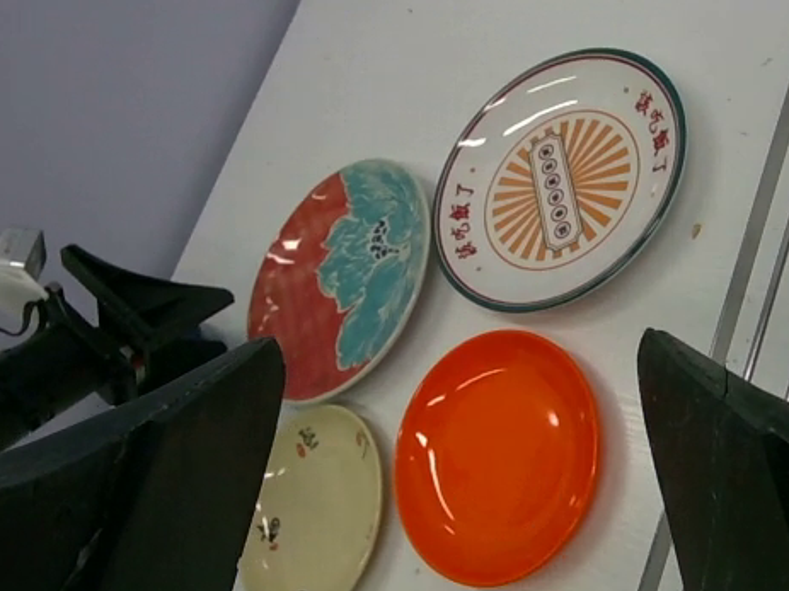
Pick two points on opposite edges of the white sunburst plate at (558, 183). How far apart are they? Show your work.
True size ≈ 19.7 cm
Edge pixels: (460, 292), (659, 69)
Apparent size = sqrt((659 - 460)^2 + (292 - 69)^2) = 299 px
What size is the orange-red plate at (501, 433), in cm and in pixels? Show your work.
True size ≈ 14.9 cm
Edge pixels: (496, 331), (496, 585)
Apparent size = 585 - 331 = 254 px
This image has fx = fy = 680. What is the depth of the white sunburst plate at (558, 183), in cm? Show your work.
Distance from the camera = focal length * true size / apparent size = 680 * 19.7 / 299 = 44.8 cm
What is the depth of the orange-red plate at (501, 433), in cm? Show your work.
Distance from the camera = focal length * true size / apparent size = 680 * 14.9 / 254 = 39.9 cm
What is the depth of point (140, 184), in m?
0.79
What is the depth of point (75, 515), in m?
0.07
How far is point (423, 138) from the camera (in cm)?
59.6
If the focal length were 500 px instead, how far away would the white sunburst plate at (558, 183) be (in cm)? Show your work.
Distance from the camera = focal length * true size / apparent size = 500 * 19.7 / 299 = 32.9 cm
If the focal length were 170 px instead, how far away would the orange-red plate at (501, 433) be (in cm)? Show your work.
Distance from the camera = focal length * true size / apparent size = 170 * 14.9 / 254 = 10.0 cm
